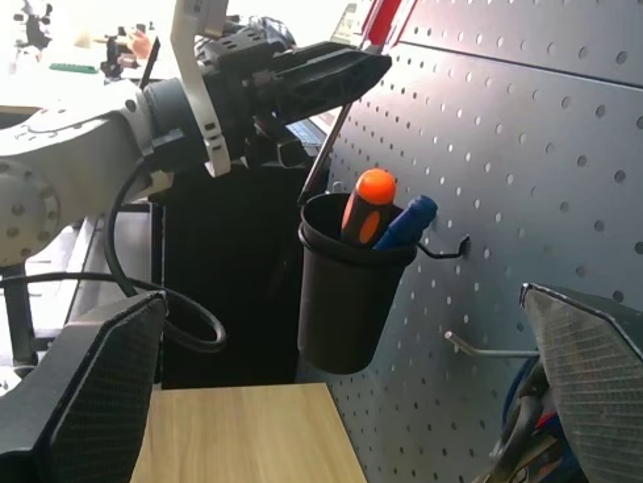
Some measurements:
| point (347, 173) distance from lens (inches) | 23 |
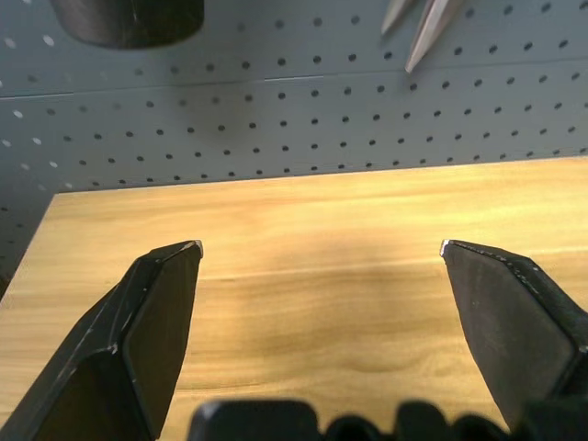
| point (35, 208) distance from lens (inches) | 14 |
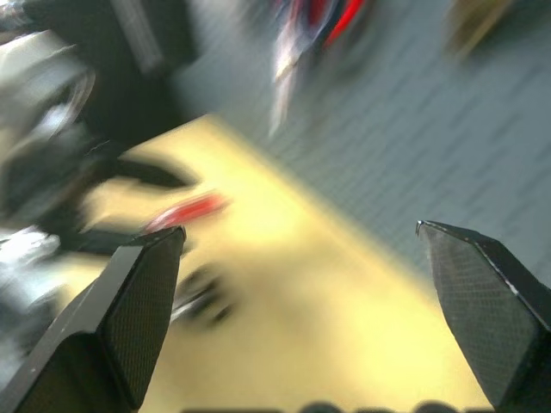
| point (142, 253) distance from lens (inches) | 3 |
